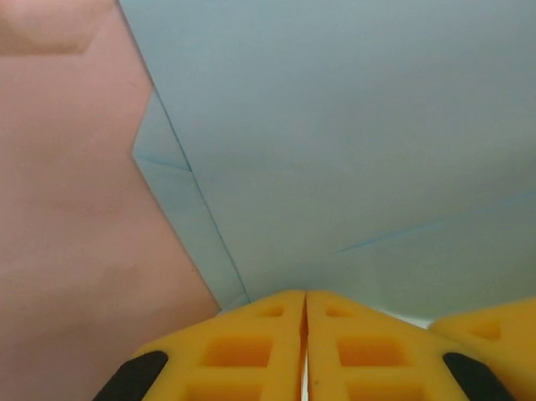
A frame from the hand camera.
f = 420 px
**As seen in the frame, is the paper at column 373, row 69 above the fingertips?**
yes

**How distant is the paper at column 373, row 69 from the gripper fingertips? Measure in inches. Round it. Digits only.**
2

